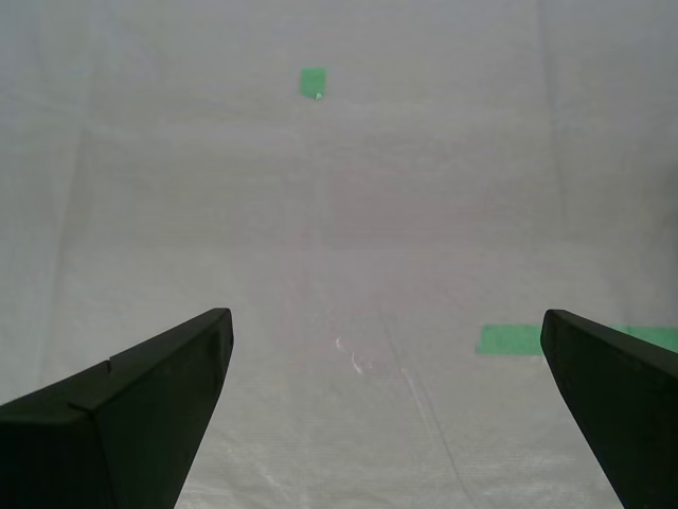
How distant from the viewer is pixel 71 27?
1.031 ft

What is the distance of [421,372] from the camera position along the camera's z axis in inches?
9.90

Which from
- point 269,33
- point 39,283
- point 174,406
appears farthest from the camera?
point 269,33

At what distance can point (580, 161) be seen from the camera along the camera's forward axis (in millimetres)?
278

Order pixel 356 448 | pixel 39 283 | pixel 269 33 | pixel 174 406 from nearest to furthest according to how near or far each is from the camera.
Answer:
pixel 174 406
pixel 356 448
pixel 39 283
pixel 269 33

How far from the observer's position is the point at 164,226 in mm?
276

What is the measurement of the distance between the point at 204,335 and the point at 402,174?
0.702ft

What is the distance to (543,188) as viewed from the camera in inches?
10.82

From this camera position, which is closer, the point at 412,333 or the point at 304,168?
the point at 412,333

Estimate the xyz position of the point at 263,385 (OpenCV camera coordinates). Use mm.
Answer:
(-51, 77, 252)

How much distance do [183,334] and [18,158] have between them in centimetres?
29.9

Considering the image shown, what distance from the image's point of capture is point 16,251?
0.908ft

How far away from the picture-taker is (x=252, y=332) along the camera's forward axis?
0.850 ft

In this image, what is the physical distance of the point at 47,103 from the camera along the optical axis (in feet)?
0.985

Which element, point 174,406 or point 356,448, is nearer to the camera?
point 174,406

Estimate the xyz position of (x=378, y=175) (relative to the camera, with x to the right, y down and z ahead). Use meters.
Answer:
(0.021, -0.056, 0.279)

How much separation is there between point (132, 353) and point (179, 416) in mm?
15

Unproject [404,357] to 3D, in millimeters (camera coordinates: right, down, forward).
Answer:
(34, 60, 254)

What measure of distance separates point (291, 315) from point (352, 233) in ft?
0.213

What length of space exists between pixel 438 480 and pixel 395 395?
0.053 meters

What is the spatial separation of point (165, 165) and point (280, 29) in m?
0.133

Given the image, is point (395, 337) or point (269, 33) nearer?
point (395, 337)

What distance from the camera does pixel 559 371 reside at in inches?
3.85
